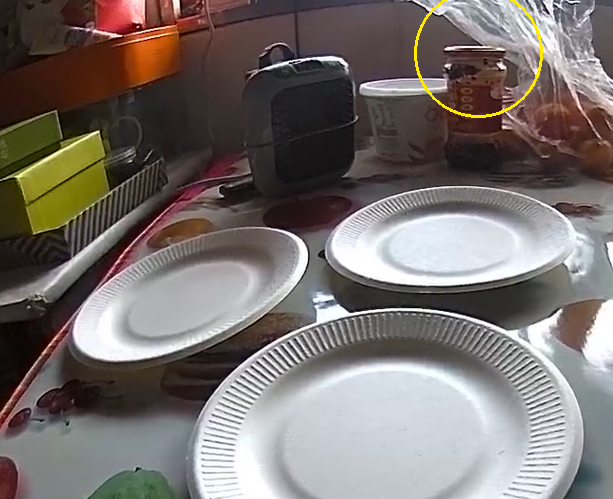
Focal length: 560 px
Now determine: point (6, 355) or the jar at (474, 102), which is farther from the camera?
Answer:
point (6, 355)
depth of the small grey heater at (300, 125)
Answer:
53.3 cm
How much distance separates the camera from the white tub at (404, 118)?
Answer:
60.0 cm
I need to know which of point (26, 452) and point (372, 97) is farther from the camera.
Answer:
point (372, 97)
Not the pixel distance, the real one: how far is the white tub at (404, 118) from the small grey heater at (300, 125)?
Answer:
13.2 cm
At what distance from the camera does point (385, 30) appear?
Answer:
80.2 cm
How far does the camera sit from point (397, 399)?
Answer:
25.5 cm
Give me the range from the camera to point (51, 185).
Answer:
58.2 cm
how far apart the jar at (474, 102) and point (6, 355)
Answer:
76.9 cm
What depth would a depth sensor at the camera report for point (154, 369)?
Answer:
32.4 cm
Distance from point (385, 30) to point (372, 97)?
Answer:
26.2 cm
